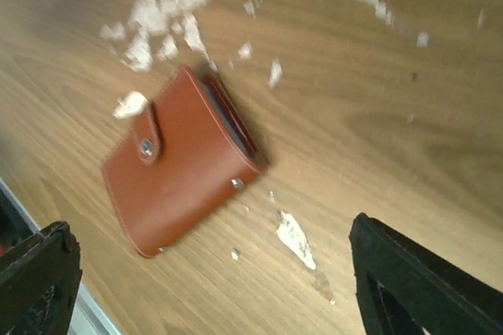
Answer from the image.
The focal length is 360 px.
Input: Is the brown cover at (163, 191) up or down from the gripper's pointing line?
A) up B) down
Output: B)
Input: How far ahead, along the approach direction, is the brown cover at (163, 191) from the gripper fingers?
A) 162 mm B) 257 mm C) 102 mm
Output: C)
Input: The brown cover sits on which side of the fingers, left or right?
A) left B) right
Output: A)
